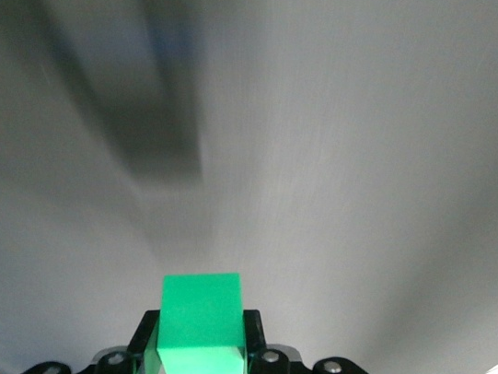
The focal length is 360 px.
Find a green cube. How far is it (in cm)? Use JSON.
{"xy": [201, 338], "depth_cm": 13.8}
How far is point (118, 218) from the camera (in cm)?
21.6
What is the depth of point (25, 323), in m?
0.305
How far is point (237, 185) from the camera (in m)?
0.202
